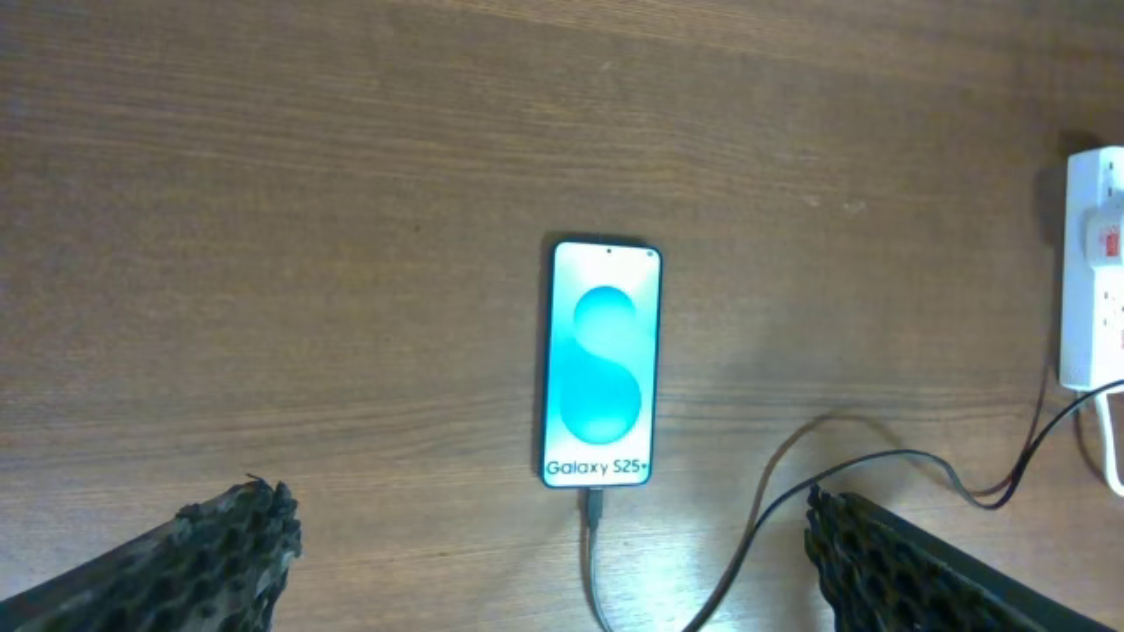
**Question:** With respect to the outlet, is the phone on the right or the left as seen in the photo?
**Answer:** left

**Question:** is a 0.14 m opening between the fingers wide enough for the phone?
**Answer:** yes

